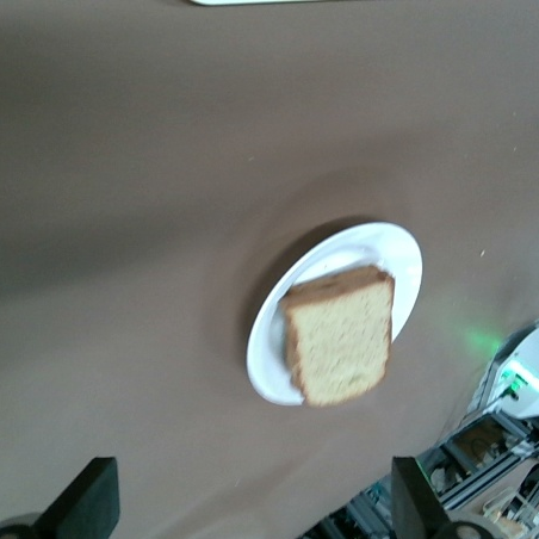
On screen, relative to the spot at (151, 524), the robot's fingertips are higher.
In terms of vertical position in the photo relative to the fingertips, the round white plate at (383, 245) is further up.
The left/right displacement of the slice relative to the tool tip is 6.0 centimetres right.
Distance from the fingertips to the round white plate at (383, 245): 34.4 centimetres.
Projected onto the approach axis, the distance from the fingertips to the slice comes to 27.7 centimetres.
